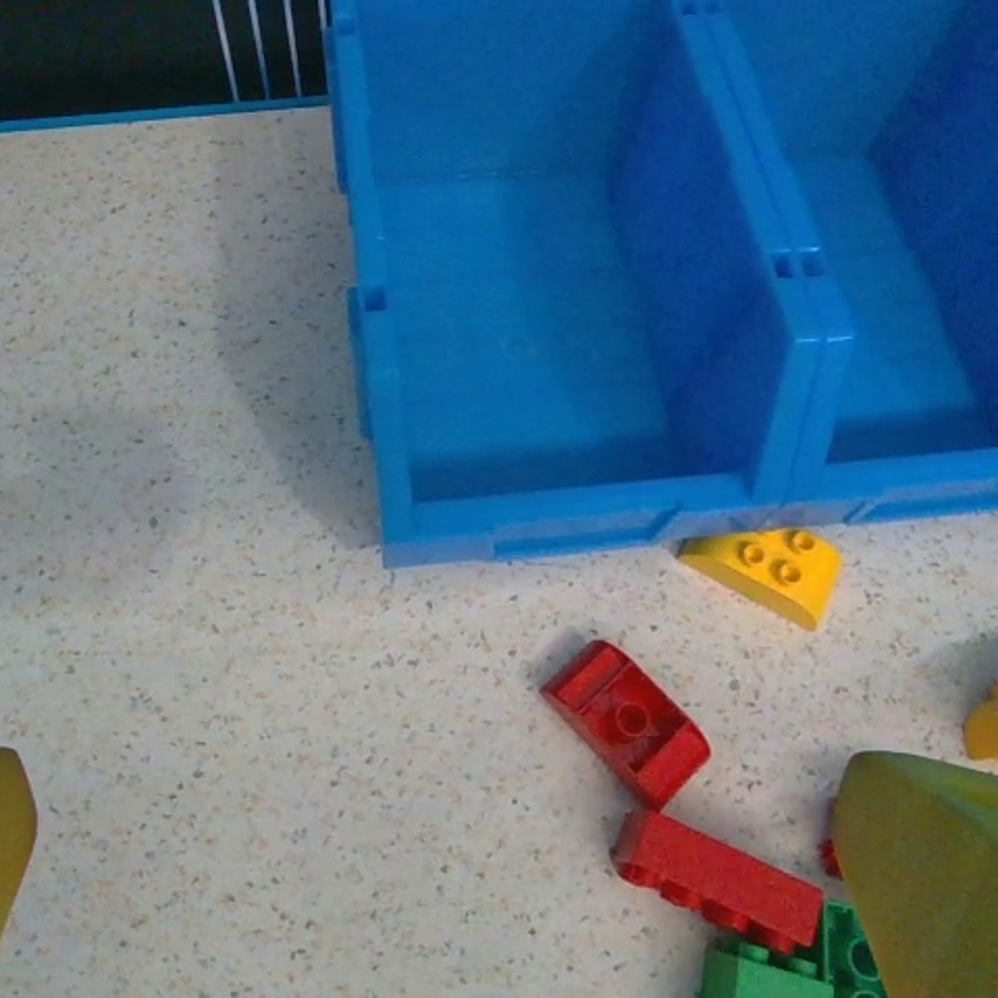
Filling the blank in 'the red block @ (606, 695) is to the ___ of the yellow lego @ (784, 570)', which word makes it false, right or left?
right
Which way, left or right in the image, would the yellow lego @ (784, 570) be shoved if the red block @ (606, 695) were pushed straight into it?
right
